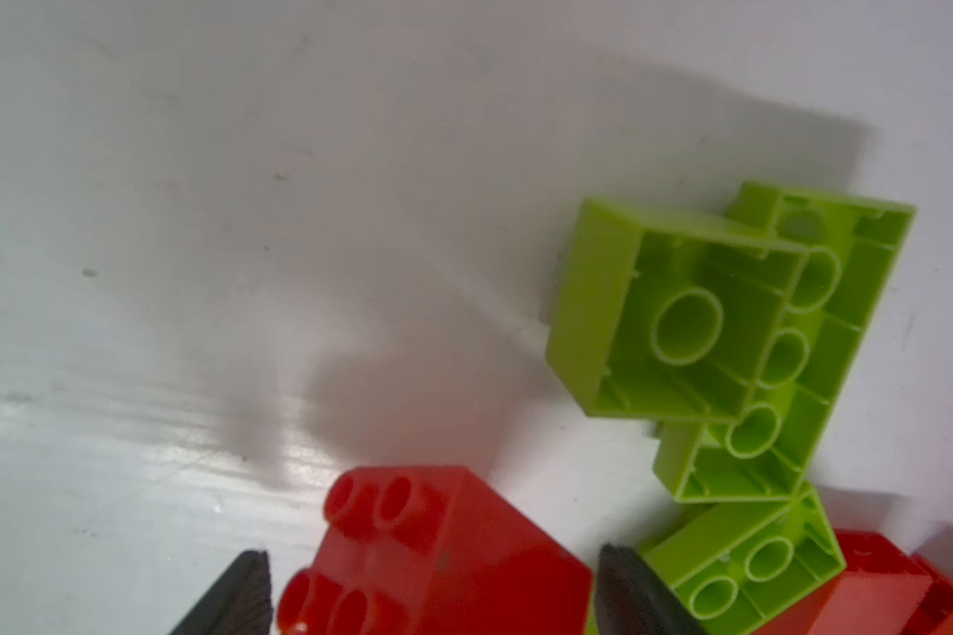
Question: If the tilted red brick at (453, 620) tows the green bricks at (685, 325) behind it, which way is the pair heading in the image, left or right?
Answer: Left.

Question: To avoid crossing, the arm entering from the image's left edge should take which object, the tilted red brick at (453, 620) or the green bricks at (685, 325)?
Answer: The tilted red brick.

